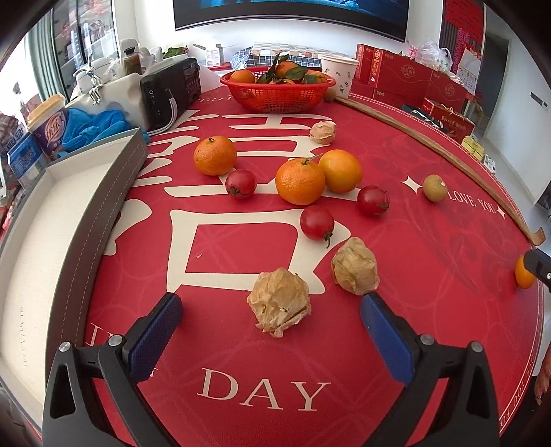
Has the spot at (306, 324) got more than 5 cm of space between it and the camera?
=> Yes
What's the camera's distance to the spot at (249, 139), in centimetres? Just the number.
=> 21.5
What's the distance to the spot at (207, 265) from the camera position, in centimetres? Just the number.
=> 12.7
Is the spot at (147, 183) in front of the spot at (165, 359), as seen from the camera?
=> No
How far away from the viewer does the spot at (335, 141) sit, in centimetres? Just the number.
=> 21.4
